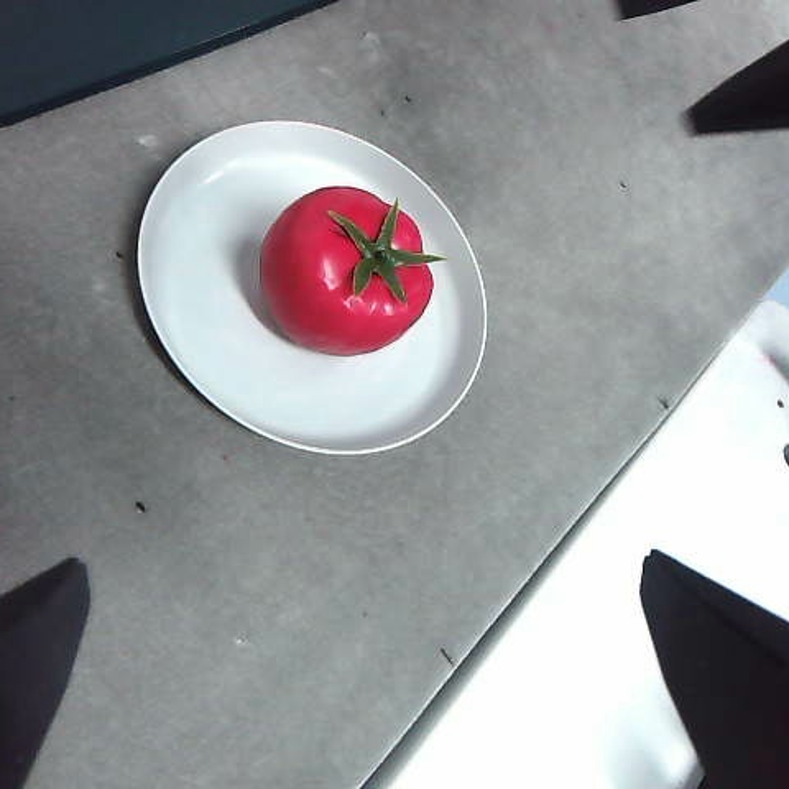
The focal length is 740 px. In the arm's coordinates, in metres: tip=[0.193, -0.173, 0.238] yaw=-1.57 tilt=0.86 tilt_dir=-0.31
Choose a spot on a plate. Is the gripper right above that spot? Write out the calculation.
Plate: at (216, 329)
Going straight down, the gripper lands at: (193, 687)
Offset right in the image ≈ -0.006 m, after correcting for the viewing angle (in raw pixels, the point is right of the landing spot)
Offset up in the image ≈ 0.161 m
Image right, in the arm's axes = (cos(yaw), sin(yaw)) = (cos(-1.57), sin(-1.57)) = (0.001, -1.000)
Image up, in the arm's axes = (-sin(yaw), cos(yaw)) = (1.000, 0.001)
Move = offset right · image right + offset up · image up = -0.006 · (0.001, -1.000) + 0.161 · (1.000, 0.001) = (0.161, 0.006) m
Target = tip + move = (0.193, -0.173) + (0.161, 0.006) = (0.354, -0.167) m
Distance to move = √(0.161² + 0.006²) = 0.161 m
Lined up (within 0.02 m)? 0.161 ≥ 0.02, so no
